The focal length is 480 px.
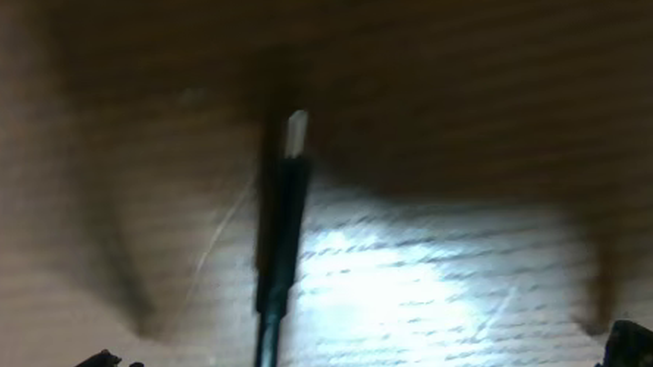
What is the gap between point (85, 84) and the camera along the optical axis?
0.278 ft

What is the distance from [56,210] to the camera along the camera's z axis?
0.311ft

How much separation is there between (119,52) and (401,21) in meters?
0.047

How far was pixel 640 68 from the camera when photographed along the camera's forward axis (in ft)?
0.249

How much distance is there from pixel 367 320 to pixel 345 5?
0.062 m

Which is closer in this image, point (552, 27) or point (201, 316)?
point (552, 27)

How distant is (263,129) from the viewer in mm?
85

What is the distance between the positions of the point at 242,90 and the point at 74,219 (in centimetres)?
4.4

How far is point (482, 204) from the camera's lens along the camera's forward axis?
0.286 feet

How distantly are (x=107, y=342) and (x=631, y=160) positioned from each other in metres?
0.113

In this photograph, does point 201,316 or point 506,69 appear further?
point 201,316

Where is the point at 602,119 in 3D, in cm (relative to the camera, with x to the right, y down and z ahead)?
(4.7, -1.1, 8.0)

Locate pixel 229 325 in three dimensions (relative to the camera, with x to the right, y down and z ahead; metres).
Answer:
(-0.021, 0.031, 0.102)

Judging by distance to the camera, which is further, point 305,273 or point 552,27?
point 305,273

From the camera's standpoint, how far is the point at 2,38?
0.083 meters

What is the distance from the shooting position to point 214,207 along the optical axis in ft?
0.301

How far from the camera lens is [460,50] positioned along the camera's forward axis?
77 millimetres

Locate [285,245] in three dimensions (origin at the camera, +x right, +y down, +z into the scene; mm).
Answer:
(-8, 12, 93)

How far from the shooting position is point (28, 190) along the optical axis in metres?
0.093

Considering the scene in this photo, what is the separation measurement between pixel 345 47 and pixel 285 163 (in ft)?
0.075
